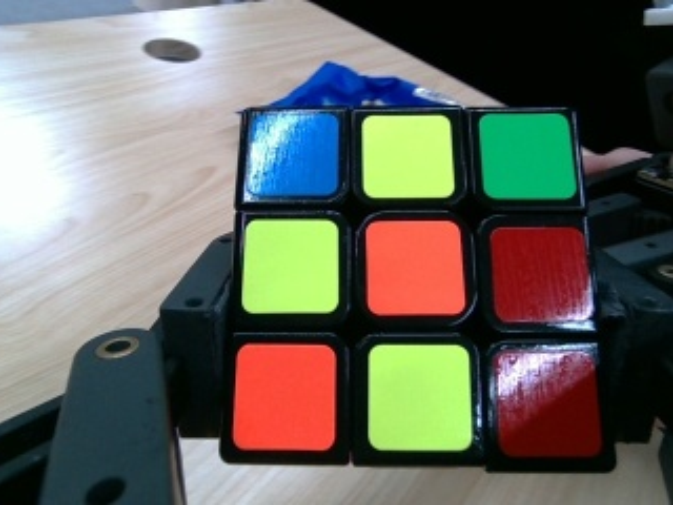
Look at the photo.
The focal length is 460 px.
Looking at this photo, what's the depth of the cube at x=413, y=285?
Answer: 7.5 cm
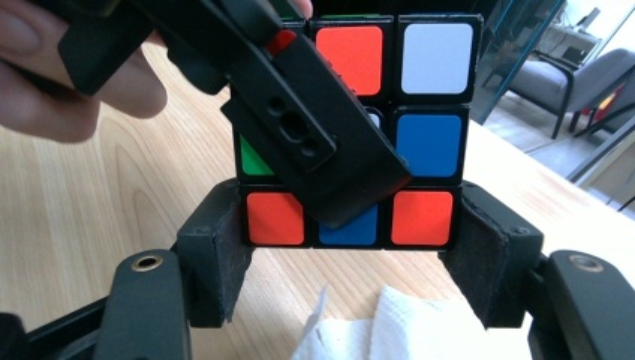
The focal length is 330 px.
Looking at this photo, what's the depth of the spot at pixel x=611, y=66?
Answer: 249.3 cm
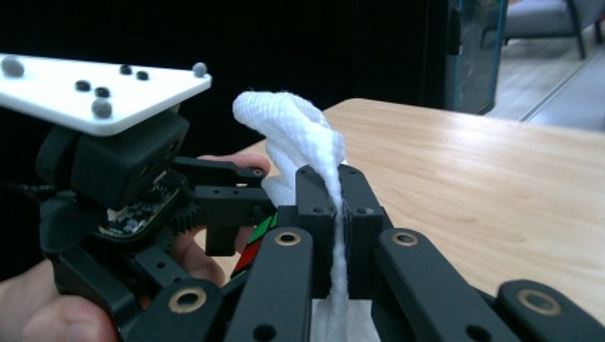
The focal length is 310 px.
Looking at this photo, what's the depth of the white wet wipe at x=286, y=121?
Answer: 11.6 cm
